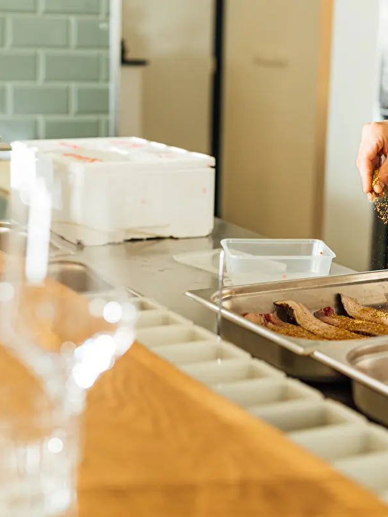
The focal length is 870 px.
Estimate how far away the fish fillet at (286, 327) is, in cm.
135.4
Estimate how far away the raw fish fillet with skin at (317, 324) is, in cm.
138.8
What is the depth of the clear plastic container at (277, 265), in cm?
171.0
